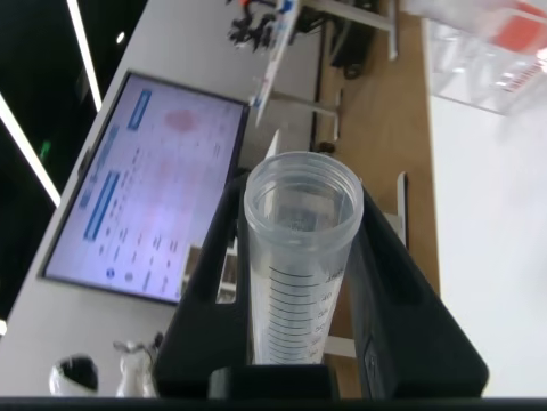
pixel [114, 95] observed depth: 3.21 metres
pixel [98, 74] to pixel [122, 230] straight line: 3.89 metres
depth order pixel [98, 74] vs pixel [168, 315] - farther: pixel [98, 74]
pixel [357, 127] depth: 2.77 metres
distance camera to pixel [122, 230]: 2.73 metres
